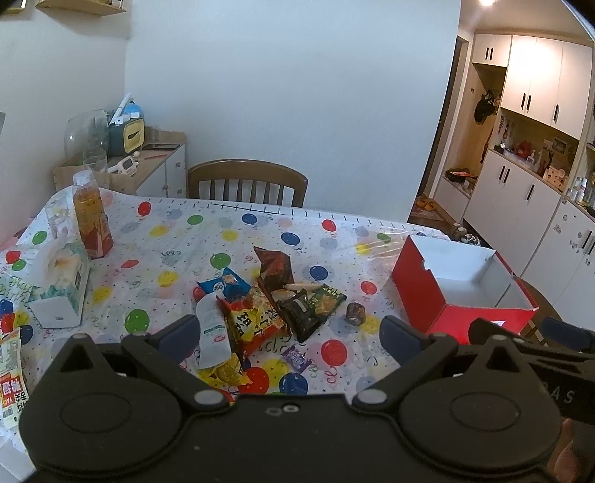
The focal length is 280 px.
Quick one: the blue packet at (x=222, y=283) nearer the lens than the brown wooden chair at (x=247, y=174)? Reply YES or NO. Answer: YES
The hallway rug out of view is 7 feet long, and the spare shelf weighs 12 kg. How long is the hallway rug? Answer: 7 feet
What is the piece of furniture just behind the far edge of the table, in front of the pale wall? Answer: A wooden chair
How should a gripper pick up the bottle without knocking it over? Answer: Close gently around the middle of its body and lift it straight up, keeping it upright.
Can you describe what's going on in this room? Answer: A table with a colourful polka-dot cover holds a pile of shiny packets, a bottle, tissues and an open box. A wooden chair stands behind it against a pale wall, and white cabinets line the right side of the room. Dark gripper parts fill the bottom of the view.
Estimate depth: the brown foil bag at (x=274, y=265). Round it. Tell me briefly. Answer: Maybe 48 cm.
